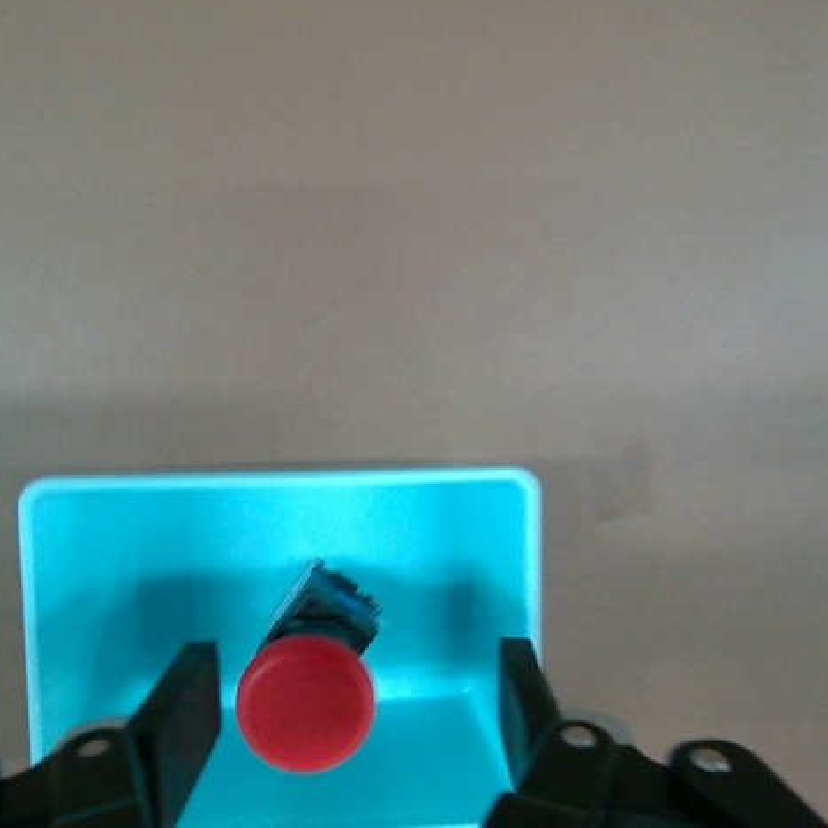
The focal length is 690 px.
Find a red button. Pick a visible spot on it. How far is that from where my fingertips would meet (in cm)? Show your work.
Where the fingertips would meet: pixel (359, 670), depth ≈ 16.4 cm
Red button: pixel (304, 696), depth ≈ 18.0 cm
Forward = object depth - fingertip depth = 18.0 - 16.4 = 1.6 cm
Right of the fingertips ≈ -1.6 cm
Down from the fingertips ≈ 1.3 cm
Total distance = √(forward² + right² + down²) = √(1.6² + (-1.6)² + 1.3²) = 2.6 cm
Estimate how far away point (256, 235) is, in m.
0.25
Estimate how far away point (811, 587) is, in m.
0.28
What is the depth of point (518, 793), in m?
0.09
